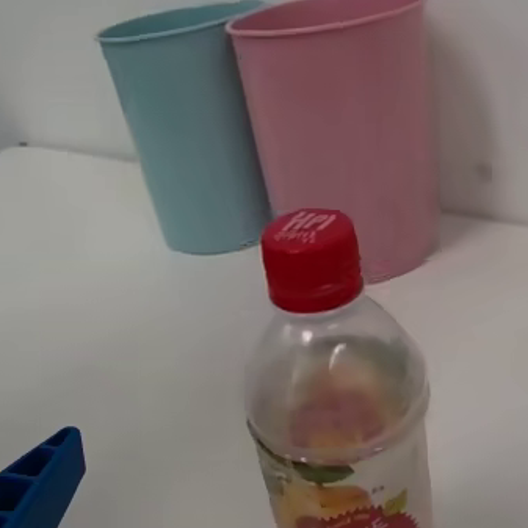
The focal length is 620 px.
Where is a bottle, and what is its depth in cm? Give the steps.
Location: (342, 450)
Endpoints: (256, 447), (424, 434)
Size in the image = sqrt((424 - 256)**2 + (447 - 434)**2) = 169 px
Real size ~ 6.0 cm
Distance = focal length * real size / size in the image = 620 * 6.0 / 169 = 22.0 cm
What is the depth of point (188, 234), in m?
0.621
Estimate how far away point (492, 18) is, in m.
0.510
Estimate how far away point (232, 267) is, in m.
0.602
